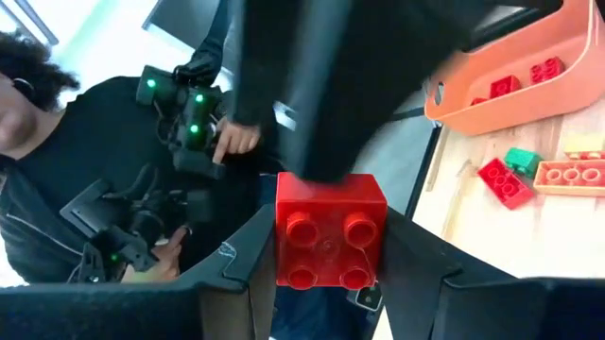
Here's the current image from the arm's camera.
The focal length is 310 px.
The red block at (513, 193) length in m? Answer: 0.065 m
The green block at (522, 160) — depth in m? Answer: 0.359 m
